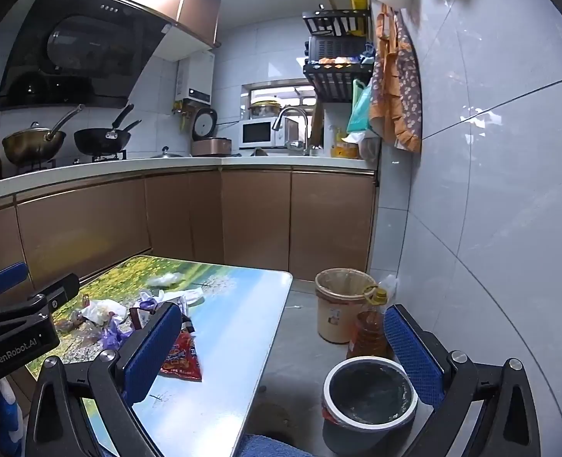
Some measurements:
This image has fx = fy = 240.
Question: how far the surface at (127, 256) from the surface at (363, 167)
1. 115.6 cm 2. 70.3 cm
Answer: 1.

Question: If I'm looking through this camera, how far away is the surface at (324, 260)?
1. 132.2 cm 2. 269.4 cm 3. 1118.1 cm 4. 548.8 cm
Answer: 1.

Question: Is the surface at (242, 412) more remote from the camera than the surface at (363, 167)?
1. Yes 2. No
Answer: 2.

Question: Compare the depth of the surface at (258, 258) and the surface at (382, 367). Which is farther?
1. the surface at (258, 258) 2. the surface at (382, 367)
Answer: 1.

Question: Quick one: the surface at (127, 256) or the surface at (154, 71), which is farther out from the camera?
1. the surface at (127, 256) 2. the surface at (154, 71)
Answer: 2.

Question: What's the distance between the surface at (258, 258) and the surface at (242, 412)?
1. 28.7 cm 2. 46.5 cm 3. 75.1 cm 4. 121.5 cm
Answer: 4.

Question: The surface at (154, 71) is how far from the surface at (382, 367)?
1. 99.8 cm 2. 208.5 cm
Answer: 2.

